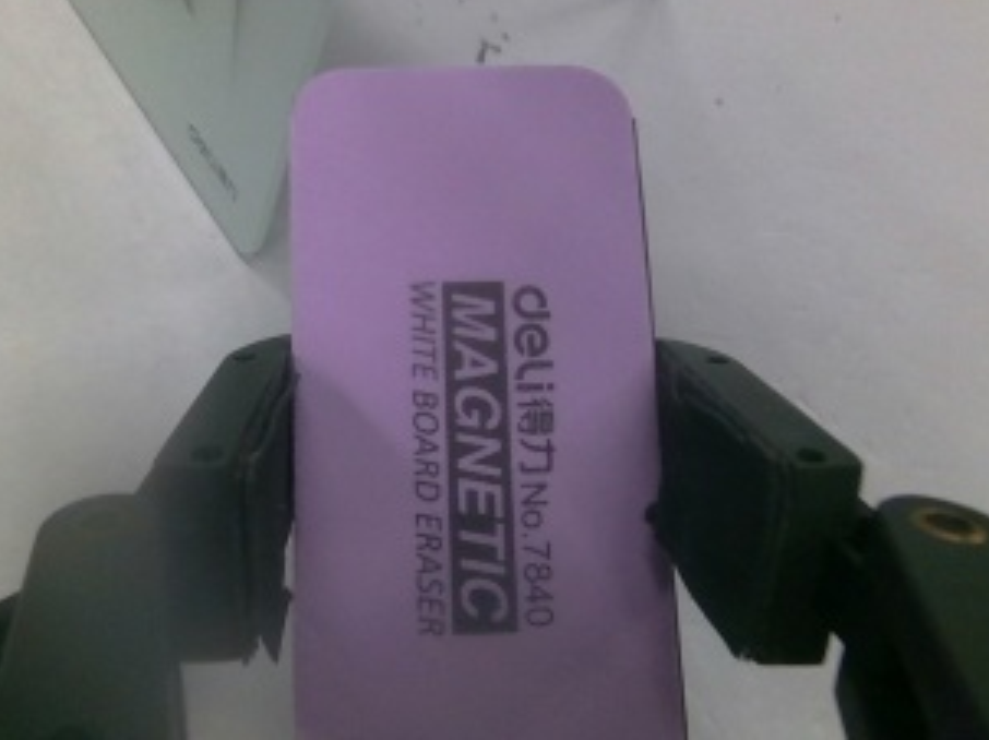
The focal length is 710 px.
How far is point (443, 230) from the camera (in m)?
0.084
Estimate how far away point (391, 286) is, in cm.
8.4
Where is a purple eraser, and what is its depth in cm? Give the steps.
Position in the image: (483, 610)
Edge pixels: (297, 406), (654, 403)
Span in pixels = √((654 − 297)² + (406 − 403)²) = 357 px
True span ≈ 4.1 cm
Depth = focal length × true span / span in pixels = 710 × 4.1 / 357 = 8.2 cm
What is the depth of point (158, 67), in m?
0.163
